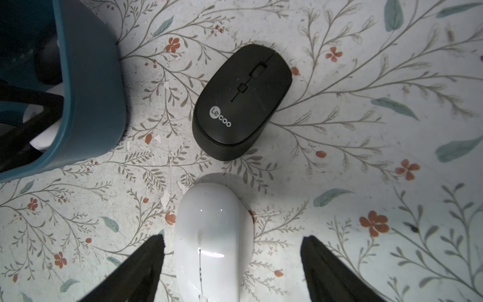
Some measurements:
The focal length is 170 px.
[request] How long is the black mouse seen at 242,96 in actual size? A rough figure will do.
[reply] About 97mm.
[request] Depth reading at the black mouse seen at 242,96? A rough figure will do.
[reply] 130mm from the camera.
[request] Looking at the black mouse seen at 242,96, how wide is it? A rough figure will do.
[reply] Somewhere near 56mm.
